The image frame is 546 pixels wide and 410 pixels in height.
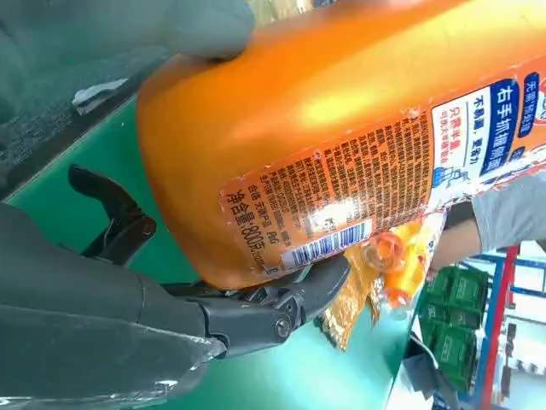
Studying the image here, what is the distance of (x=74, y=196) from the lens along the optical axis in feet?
0.688

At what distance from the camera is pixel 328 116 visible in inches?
4.09

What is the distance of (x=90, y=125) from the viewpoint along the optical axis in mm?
216

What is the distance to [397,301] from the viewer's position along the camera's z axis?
60.4 centimetres

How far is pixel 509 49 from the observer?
0.112 meters

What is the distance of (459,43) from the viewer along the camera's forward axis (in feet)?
0.364

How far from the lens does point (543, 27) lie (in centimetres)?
11.1
